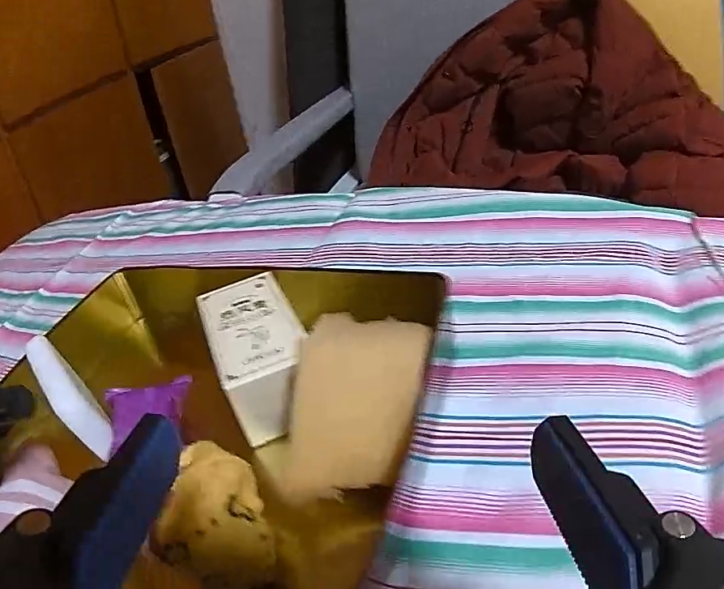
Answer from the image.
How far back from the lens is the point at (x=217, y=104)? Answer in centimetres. 129.8
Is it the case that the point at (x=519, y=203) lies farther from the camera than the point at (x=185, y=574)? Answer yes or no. yes
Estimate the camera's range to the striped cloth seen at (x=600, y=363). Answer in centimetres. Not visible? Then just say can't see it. 27.3
